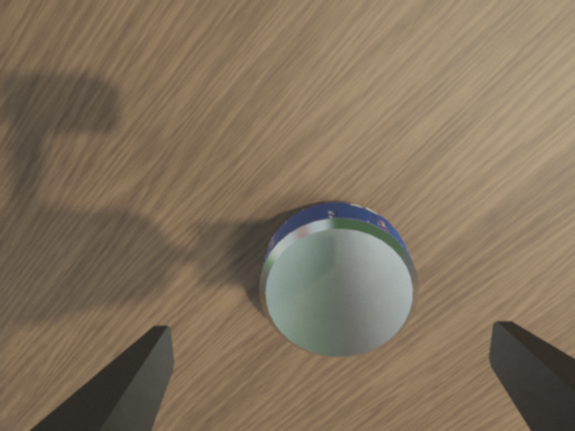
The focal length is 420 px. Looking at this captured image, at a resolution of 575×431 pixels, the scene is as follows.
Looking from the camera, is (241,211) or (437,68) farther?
(241,211)

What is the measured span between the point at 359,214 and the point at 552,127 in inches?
4.32

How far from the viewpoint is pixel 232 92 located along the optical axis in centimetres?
22.4

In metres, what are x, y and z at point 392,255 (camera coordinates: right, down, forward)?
(0.053, 0.020, 0.211)

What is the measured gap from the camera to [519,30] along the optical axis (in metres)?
0.204

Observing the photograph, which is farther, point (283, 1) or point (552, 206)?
point (552, 206)

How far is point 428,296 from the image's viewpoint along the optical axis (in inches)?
10.12

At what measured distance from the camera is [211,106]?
0.227 metres

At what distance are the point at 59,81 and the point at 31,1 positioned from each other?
4.0 cm

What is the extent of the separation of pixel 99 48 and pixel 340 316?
0.191 meters

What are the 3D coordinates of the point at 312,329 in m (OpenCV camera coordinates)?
(0.014, 0.062, 0.230)

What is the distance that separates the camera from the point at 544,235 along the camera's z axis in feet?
0.784

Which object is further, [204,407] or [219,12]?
[204,407]

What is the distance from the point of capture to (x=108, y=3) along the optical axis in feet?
0.698

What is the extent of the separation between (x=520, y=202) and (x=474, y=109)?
60mm

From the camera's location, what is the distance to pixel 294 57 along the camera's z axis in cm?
21.6

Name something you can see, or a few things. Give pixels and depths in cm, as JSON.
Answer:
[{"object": "can", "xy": [338, 281], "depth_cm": 21.9}]

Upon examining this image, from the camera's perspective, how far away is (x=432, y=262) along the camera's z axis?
0.818 ft
